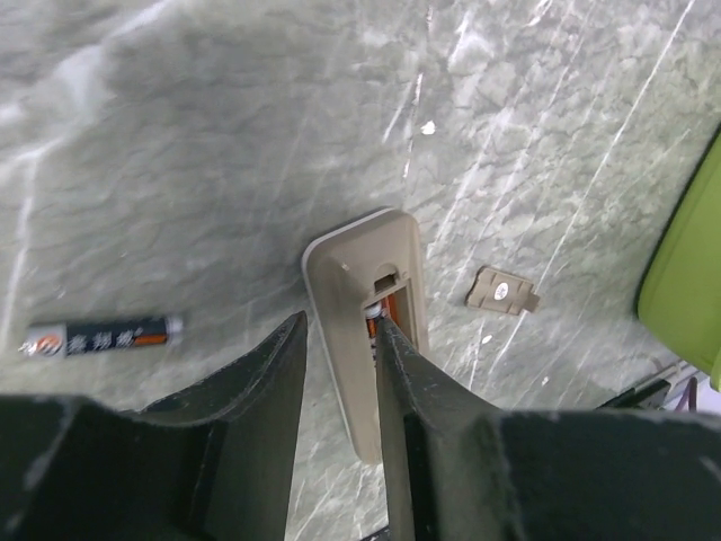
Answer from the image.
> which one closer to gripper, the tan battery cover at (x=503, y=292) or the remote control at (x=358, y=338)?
The remote control.
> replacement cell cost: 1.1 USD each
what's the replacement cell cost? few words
1.1 USD each
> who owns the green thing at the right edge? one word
Unknown
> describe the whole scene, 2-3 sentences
A tan handheld device lies on a grey marbled surface with its battery compartment open and a battery visible inside. A loose black and orange battery is on the left, and a small tan cover piece is to the right of the device. Dark gripper fingers come in from the bottom, and part of a green object shows at the right edge.
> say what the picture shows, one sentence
A dark gripper is positioned over a tan device with an open battery compartment on a grey marbled surface, with a loose battery and a small cover nearby.
